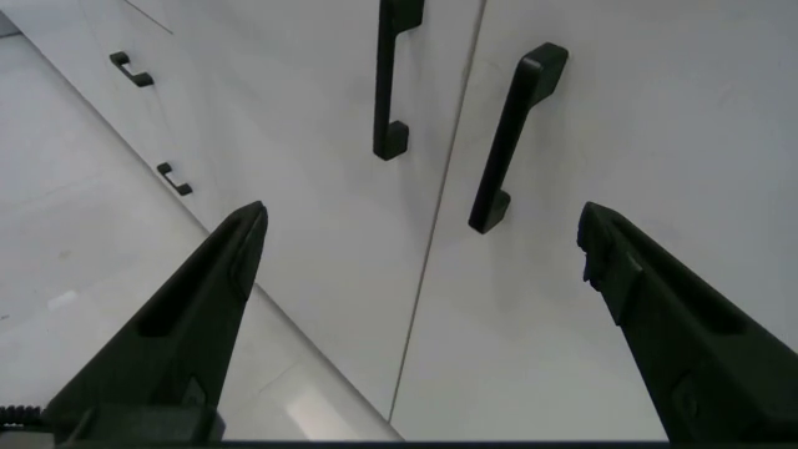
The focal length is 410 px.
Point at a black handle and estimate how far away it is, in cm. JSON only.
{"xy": [539, 69], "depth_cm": 15.1}
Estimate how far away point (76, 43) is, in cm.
84.2
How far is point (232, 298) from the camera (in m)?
0.098
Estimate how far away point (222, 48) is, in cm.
39.7
